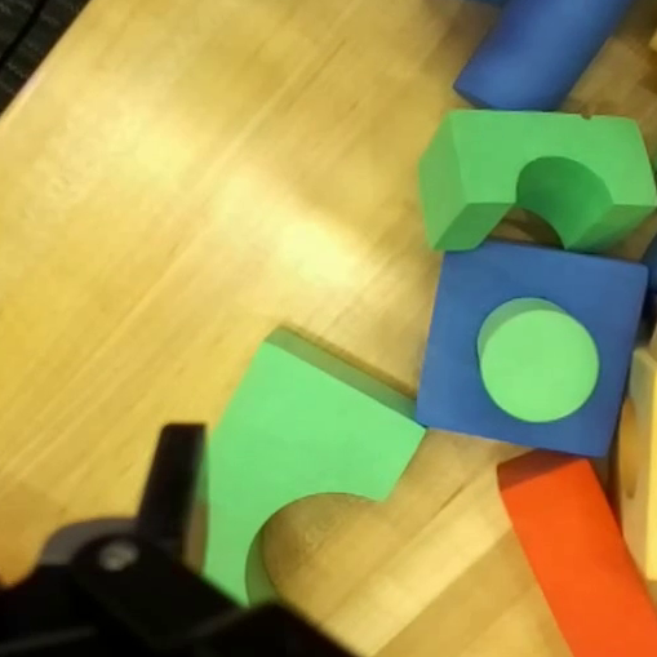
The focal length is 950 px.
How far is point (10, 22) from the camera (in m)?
1.159
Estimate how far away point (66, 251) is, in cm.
42.4
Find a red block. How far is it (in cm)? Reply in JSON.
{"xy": [591, 576], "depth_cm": 37.6}
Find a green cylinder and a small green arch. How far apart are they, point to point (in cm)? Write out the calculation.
Green cylinder: at (540, 360), depth ≈ 31.6 cm
Small green arch: at (540, 134), depth ≈ 33.8 cm
Offset across the image ≈ 8.1 cm
Depth offset = 33.8 − 31.6 = 2.2 cm
Distance = √(offset across the image² + depth offset²) = √(8.1² + 2.2²) = 8.4 cm
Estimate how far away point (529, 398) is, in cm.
31.8
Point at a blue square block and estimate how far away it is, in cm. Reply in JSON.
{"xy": [458, 324], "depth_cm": 36.5}
